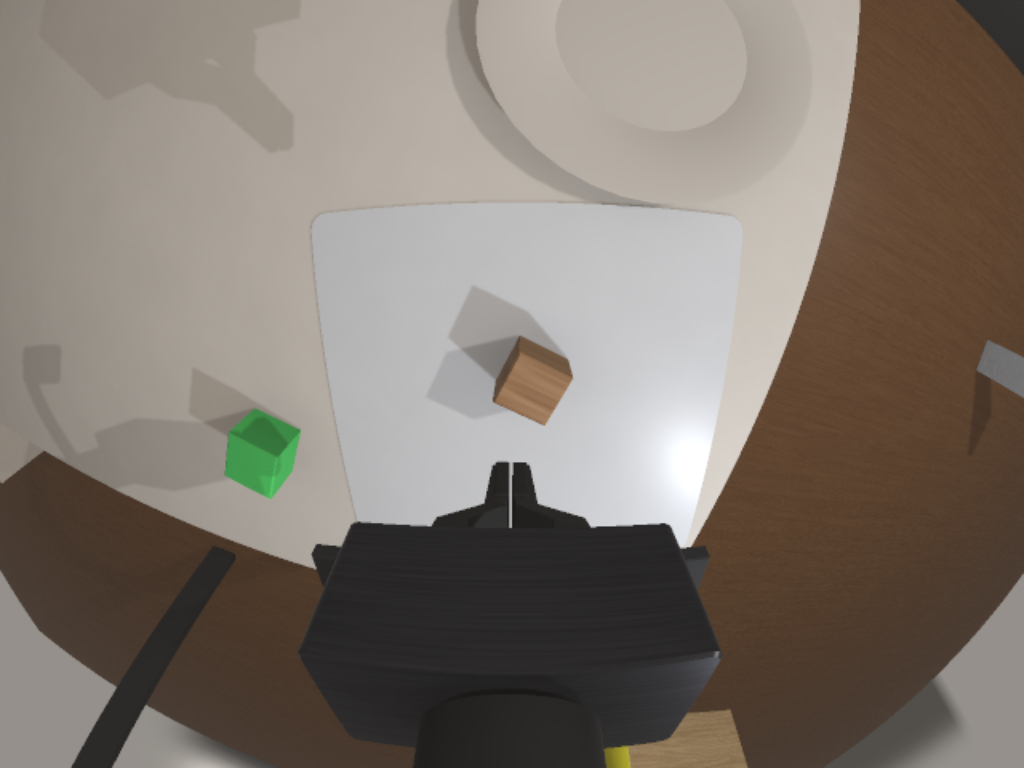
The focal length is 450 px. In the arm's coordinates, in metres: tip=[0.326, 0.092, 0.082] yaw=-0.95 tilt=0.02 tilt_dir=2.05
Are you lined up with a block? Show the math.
Block: at (532, 381)
Where the gripper would land: (515, 383)
Offset right in the picture ≈ 0.010 m
Offset up in the picture ≈ 0.002 m
Picture right, in the arm's axes = (cos(yaw), sin(yaw)) = (cos(-0.95), sin(-0.95)) = (0.582, -0.813)
Picture up, in the arm's axes = (-sin(yaw), cos(yaw)) = (0.813, 0.582)
Move = offset right * picture right + offset up * picture up = 0.010 * (0.582, -0.813) + 0.002 * (0.813, 0.582) = (0.007, -0.007) m
Target = tip + move = (0.326, 0.092) + (0.007, -0.007) = (0.333, 0.085) m
Length of the move = sqrt(0.007^2 + (-0.007)^2) = 0.010 m
Lined up (within 0.02 m)? 0.010 < 0.02, so yes
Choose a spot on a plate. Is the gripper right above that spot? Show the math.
Plate: at (652, 88)
Where the gripper would land: (515, 383)
Offset right in the picture ≈ 0.081 m
Offset up in the picture ≈ 0.183 m
Picture right, in the arm's axes = (cos(yaw), sin(yaw)) = (cos(-0.95), sin(-0.95)) = (0.582, -0.813)
Picture up, in the arm's axes = (-sin(yaw), cos(yaw)) = (0.813, 0.582)
Move = offset right * picture right + offset up * picture up = 0.081 * (0.582, -0.813) + 0.183 * (0.813, 0.582) = (0.196, 0.041) m
Target = tip + move = (0.326, 0.092) + (0.196, 0.041) = (0.522, 0.133) m
Length of the move = sqrt(0.196^2 + 0.041^2) = 0.200 m
Lined up (within 0.02 m)? 0.200 >= 0.02, so no
